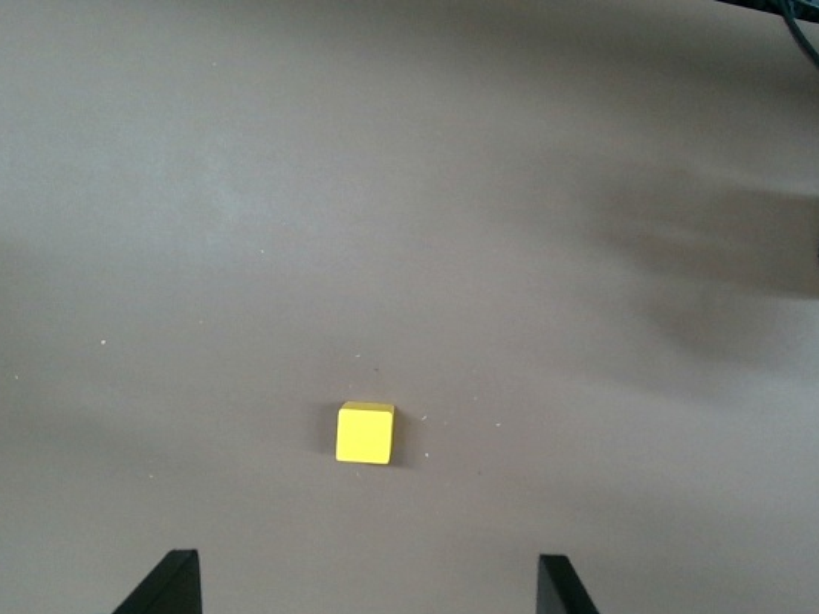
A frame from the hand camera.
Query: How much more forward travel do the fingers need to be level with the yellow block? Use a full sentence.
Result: Moving straight along its axis, the tool tip reaches the level of the yellow block after 0.364m.
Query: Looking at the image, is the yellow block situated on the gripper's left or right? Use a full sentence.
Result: Relative to the end effector, the yellow block falls on the left.
